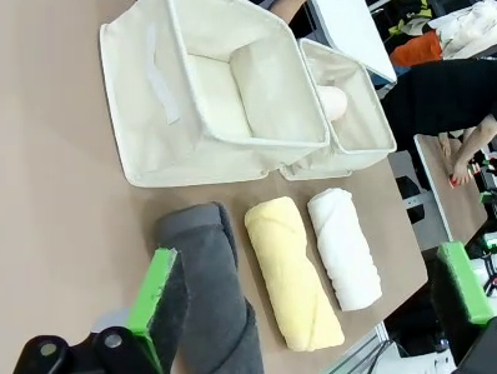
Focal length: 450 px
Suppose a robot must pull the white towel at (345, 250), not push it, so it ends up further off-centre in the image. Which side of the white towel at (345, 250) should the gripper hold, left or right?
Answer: Right.
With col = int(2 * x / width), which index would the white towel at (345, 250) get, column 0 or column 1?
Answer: Column 1.
